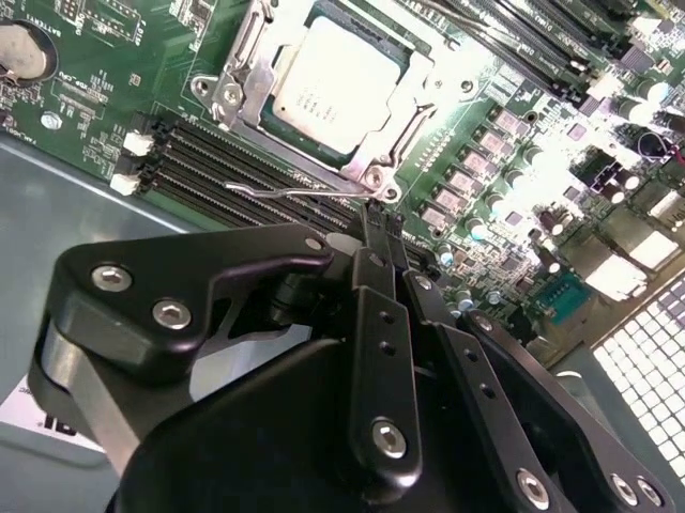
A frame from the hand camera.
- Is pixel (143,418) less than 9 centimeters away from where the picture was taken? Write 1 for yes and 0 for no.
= 1
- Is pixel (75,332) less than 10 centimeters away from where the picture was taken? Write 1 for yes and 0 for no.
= 1
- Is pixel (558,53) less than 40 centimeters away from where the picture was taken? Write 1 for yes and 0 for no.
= 1
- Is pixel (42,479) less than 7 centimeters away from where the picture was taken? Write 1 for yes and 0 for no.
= 0
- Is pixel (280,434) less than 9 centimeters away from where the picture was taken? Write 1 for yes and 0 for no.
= 1
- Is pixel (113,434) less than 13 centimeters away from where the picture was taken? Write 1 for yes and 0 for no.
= 1
